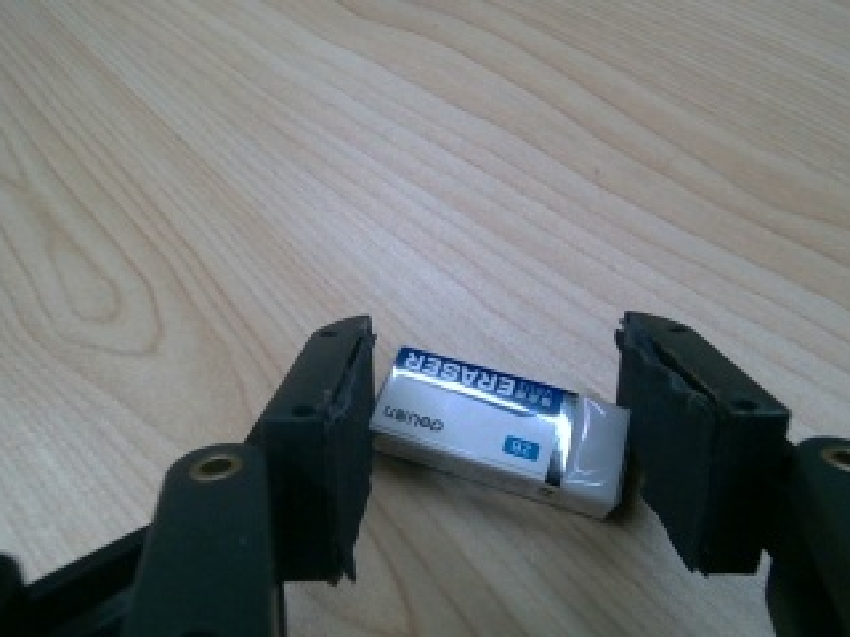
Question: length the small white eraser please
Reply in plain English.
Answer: Tip to tip, the small white eraser measures about 3.7 cm.

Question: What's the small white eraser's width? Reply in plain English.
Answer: For the small white eraser, the width is 1.6 cm.

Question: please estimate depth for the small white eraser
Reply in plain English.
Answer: Measured from the camera, the small white eraser is 8.3 cm away.

